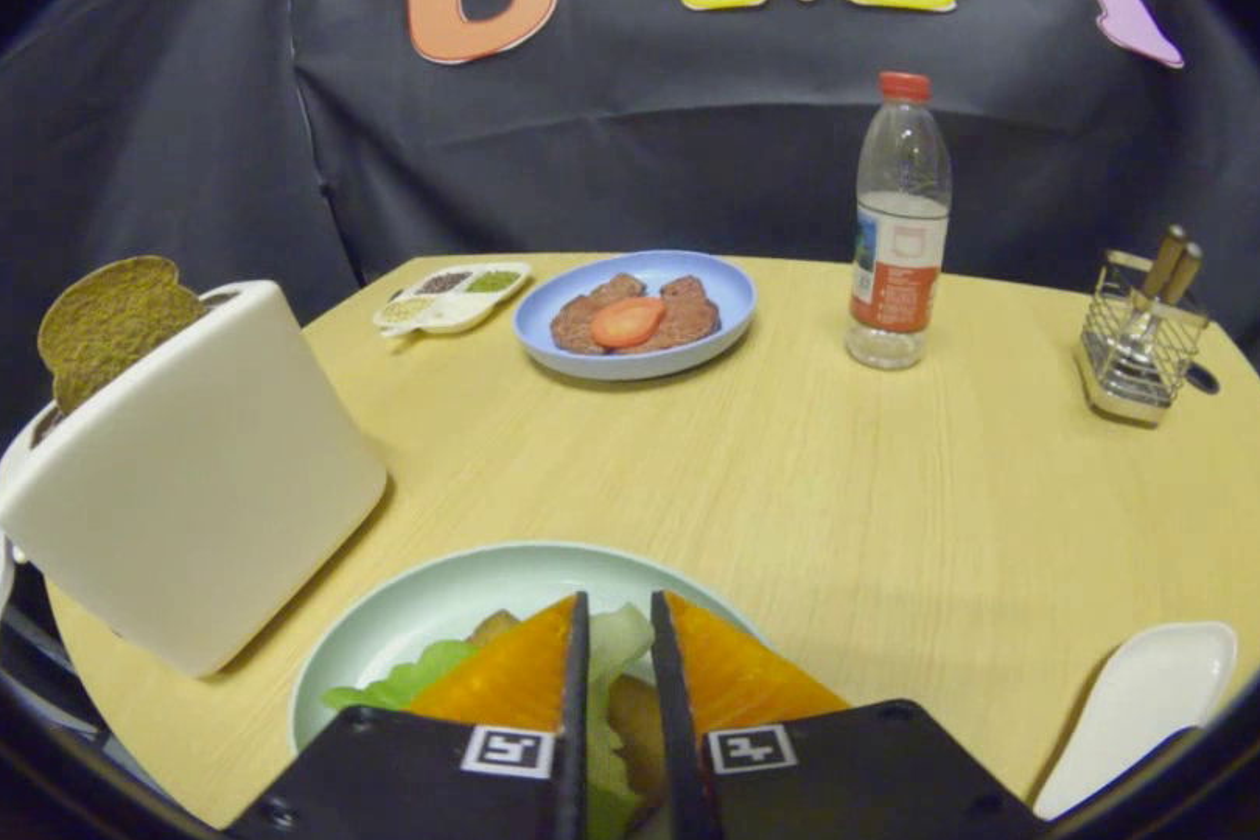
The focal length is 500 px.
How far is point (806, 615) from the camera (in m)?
0.186
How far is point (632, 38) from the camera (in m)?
0.526
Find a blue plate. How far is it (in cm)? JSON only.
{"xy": [654, 268], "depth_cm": 51.0}
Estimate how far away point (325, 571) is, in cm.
23.7
